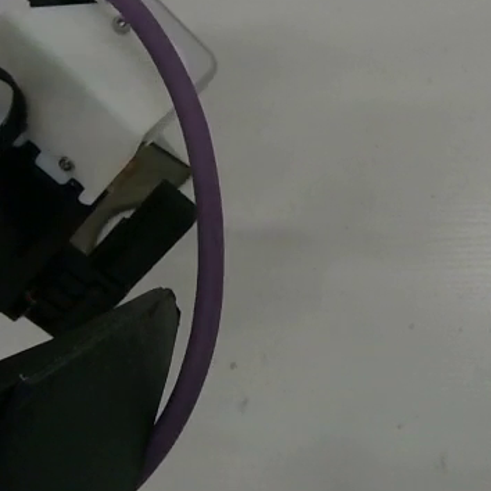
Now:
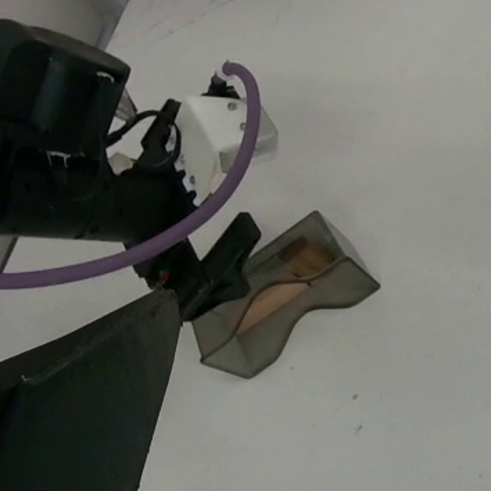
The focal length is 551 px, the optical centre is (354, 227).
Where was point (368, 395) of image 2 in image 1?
[249, 361]
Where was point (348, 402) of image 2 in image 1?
[226, 375]
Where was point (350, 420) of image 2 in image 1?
[232, 396]
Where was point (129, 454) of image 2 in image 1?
on the gripper
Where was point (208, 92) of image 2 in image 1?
moved
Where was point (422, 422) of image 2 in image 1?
[320, 378]
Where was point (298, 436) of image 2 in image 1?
hidden
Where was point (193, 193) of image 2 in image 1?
moved
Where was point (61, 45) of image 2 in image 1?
moved
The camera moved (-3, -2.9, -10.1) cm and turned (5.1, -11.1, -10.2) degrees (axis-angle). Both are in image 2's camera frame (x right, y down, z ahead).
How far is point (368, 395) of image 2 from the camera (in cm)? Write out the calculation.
In image 1: (249, 361)
Lens distortion: small
With the camera's turn undone = (249, 361) rotated by (-5.1, 11.1, 10.2) degrees = (329, 399)
Parallax in x = 329 - 368 = -39 px
Pixels from centre = 329 - 354 = -25 px
Depth = (focal length · move right - pixels from centre · move ahead) / parallax = (551 · (-3) - (-25) · (-10.1)) / (-39) = (-1653 - 252.5) / (-39) = -1905.5 / (-39) = 48.9 cm
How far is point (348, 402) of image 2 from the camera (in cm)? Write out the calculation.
In image 1: (226, 375)
Lens distortion: small
With the camera's turn undone = (226, 375) rotated by (-5.1, 11.1, 10.2) degrees = (304, 408)
Parallax in x = 304 - 348 = -44 px
Pixels from centre = 304 - 354 = -50 px
Depth = (focal length · move right - pixels from centre · move ahead) / parallax = (551 · (-3) - (-50) · (-10.1)) / (-44) = (-1653 - 505) / (-44) = -2158 / (-44) = 49.0 cm
